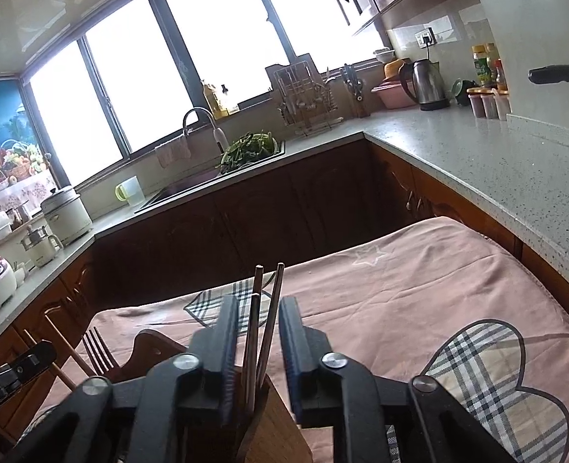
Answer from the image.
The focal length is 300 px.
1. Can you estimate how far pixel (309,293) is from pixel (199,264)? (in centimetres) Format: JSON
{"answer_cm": 107.3}
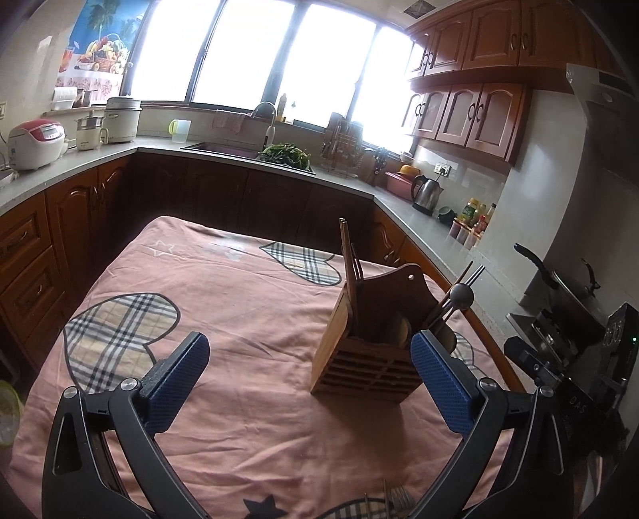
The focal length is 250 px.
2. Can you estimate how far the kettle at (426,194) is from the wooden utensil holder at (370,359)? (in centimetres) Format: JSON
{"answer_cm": 142.7}
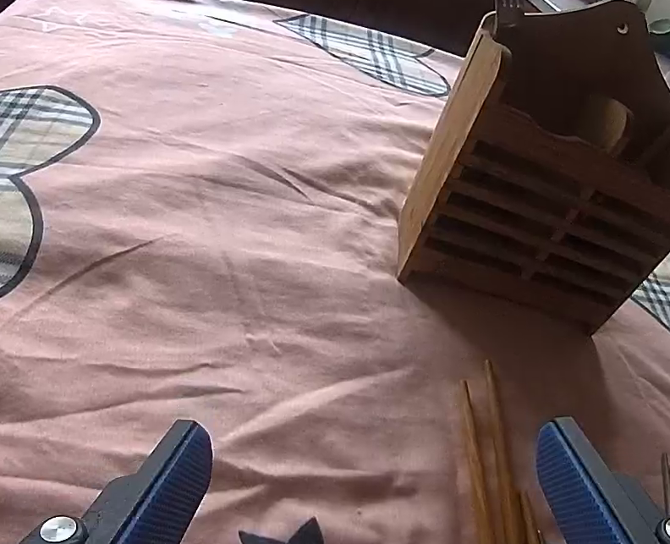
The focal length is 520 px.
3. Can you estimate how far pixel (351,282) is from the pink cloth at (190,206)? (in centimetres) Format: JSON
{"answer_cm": 9.8}
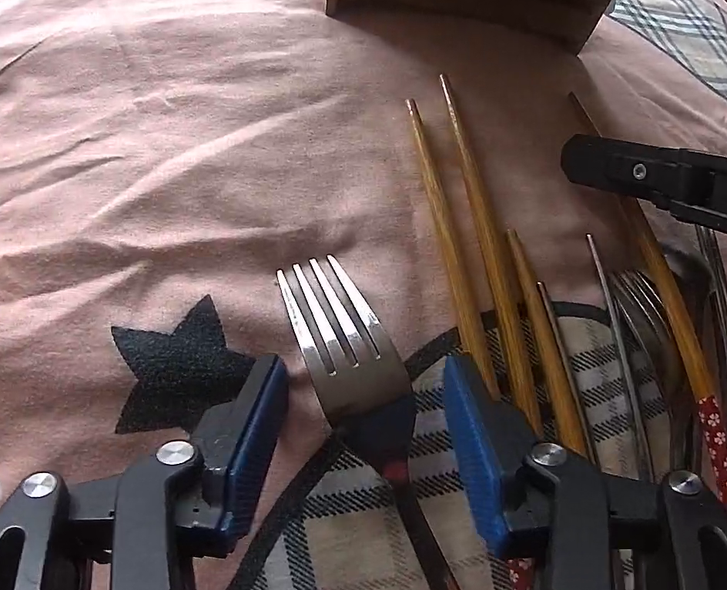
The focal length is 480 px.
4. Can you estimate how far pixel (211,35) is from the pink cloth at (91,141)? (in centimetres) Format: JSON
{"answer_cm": 7.0}
